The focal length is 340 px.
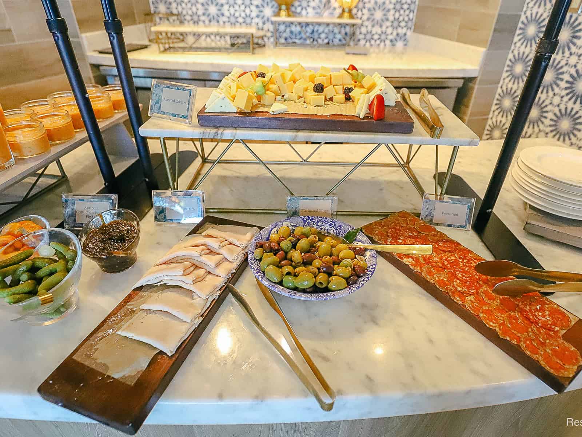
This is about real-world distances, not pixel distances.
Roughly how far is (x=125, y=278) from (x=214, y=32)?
207 cm

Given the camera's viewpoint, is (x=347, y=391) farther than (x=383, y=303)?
No

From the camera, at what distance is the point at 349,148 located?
1.58 meters

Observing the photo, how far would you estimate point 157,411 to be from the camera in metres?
0.62

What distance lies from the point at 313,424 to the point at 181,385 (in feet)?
0.93

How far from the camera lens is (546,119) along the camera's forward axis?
1.83 metres

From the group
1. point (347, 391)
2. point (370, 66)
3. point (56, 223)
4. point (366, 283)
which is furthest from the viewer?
point (370, 66)

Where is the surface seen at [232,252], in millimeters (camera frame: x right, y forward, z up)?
(-144, 865, -85)

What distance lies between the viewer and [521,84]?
2113 mm

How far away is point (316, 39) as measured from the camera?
289 centimetres

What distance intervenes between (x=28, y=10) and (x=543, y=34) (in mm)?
2096

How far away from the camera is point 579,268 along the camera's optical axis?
913 mm

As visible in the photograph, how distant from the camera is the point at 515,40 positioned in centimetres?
205

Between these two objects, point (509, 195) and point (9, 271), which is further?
point (509, 195)

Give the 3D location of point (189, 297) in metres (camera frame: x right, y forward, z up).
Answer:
(-0.22, 0.75, -0.17)

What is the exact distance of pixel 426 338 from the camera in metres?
0.73

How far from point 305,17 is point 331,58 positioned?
499 mm

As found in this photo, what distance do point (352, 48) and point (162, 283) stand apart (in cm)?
254

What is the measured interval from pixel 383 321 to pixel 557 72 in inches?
70.6

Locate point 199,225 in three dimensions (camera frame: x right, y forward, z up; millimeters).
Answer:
(-267, 1019, -22)

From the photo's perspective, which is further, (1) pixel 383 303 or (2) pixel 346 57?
(2) pixel 346 57

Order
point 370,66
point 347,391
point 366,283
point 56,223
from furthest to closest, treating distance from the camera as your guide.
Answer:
point 370,66 > point 56,223 > point 366,283 > point 347,391

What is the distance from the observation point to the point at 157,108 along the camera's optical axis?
100 cm
